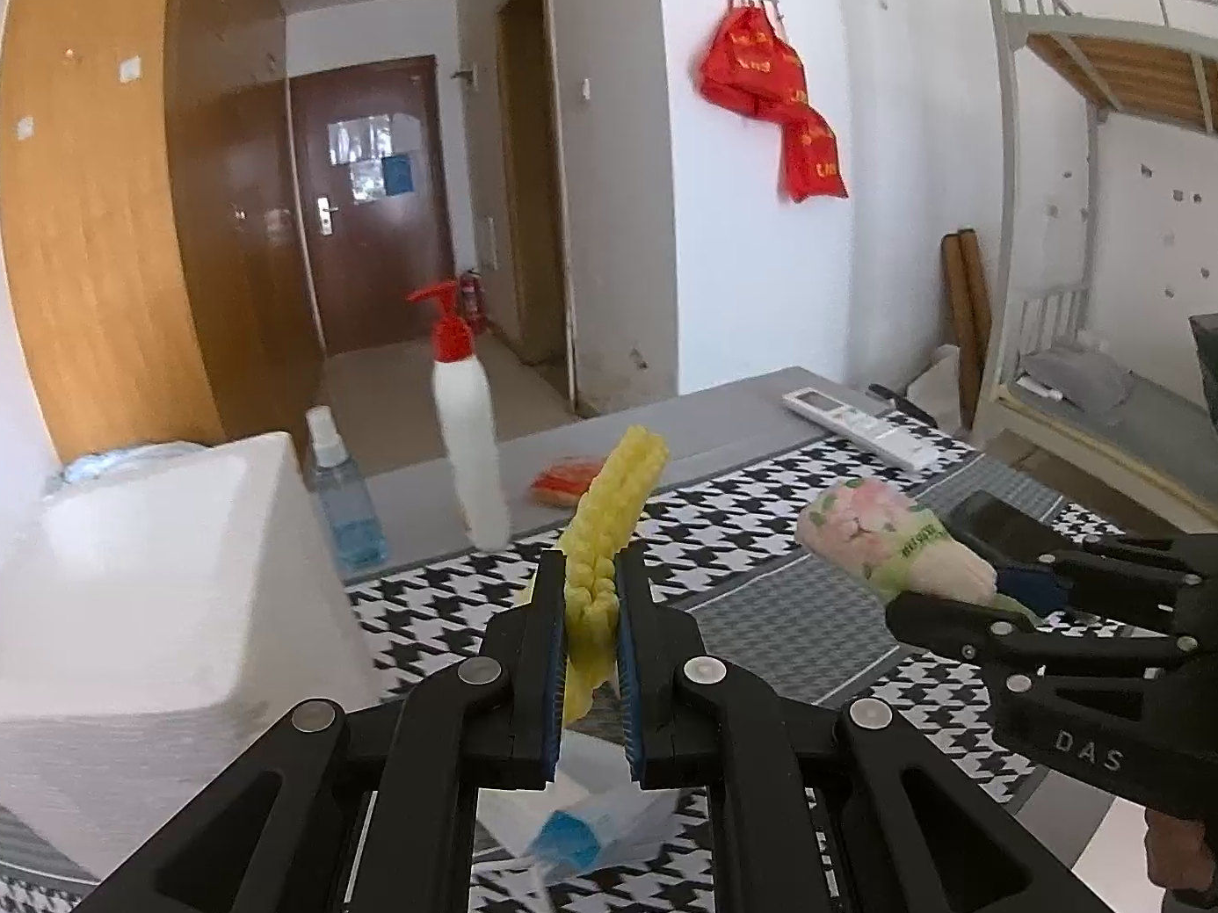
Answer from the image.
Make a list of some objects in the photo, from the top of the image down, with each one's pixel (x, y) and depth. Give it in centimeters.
red bag: [747, 69]; 112.3 cm
red fire extinguisher: [473, 301]; 365.5 cm
white pump bottle: [460, 388]; 35.4 cm
white remote control: [889, 441]; 47.1 cm
red plastic packet: [562, 484]; 45.0 cm
blue white plastic packet: [593, 817]; 14.2 cm

